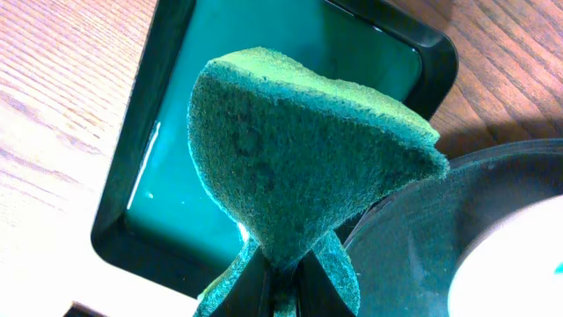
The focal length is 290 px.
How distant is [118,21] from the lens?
8.59 inches

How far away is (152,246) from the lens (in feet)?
0.895

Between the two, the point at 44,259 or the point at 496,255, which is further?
the point at 44,259

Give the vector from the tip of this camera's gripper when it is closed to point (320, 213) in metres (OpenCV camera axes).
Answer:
(0.011, -0.019, -0.018)

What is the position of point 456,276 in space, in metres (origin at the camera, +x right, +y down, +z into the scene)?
(0.160, 0.109, 0.262)

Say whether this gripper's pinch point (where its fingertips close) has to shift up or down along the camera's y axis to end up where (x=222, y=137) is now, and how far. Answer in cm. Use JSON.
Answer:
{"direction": "up", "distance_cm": 3.9}

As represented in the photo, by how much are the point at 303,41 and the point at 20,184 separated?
29.5 centimetres

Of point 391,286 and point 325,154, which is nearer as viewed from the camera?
point 325,154

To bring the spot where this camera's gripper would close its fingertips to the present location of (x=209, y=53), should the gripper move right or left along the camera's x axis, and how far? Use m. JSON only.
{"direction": "left", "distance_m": 0.056}

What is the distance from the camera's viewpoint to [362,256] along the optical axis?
271mm

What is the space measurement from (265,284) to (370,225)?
0.209 meters

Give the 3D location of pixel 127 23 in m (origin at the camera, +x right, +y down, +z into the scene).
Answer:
(-0.121, -0.104, 0.218)

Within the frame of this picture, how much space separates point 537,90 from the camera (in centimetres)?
21.8

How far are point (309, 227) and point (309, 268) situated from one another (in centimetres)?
1.0

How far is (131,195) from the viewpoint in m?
0.262

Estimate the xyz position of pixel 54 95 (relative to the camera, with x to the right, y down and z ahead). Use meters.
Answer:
(-0.194, -0.054, 0.240)

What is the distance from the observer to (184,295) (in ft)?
0.831

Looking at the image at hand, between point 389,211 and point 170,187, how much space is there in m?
0.199

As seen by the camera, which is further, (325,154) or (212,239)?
(212,239)

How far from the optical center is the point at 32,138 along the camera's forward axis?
25.5cm

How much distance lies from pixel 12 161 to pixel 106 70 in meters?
0.135

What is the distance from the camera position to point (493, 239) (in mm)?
246

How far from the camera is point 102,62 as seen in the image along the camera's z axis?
22.9cm

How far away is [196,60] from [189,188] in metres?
0.112

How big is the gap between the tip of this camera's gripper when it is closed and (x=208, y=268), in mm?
218

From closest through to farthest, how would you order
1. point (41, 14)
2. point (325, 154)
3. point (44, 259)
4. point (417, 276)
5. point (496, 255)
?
point (325, 154)
point (41, 14)
point (496, 255)
point (417, 276)
point (44, 259)

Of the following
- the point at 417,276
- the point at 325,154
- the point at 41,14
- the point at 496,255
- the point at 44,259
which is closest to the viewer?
the point at 325,154
